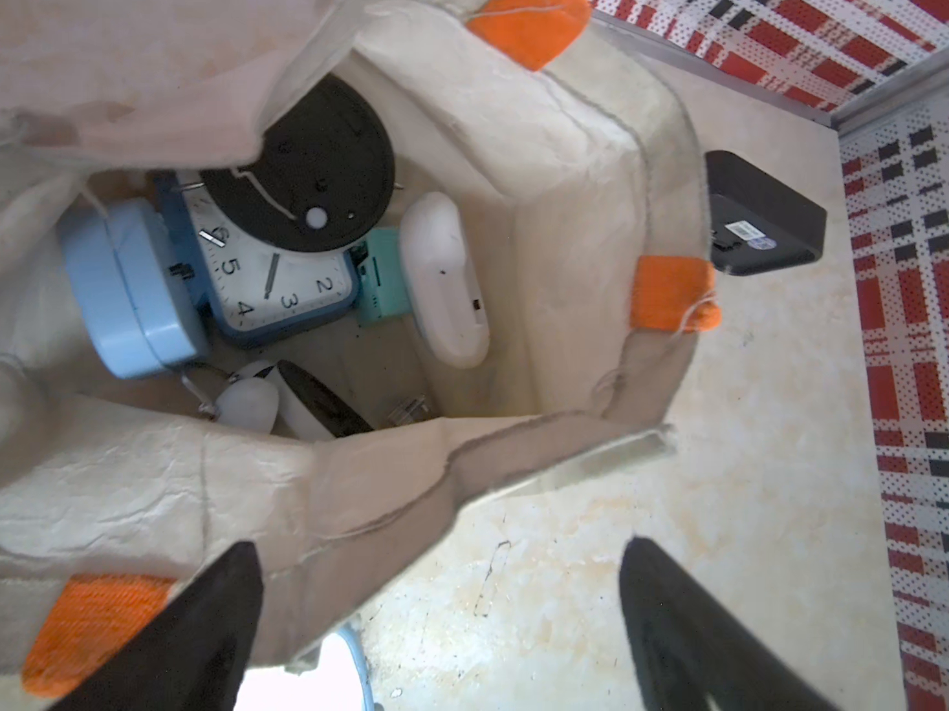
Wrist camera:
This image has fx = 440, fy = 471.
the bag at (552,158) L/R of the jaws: Right.
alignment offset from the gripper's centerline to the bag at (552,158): Right by 6.2 centimetres / up by 5.3 centimetres.
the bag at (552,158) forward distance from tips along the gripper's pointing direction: 19.0 centimetres.
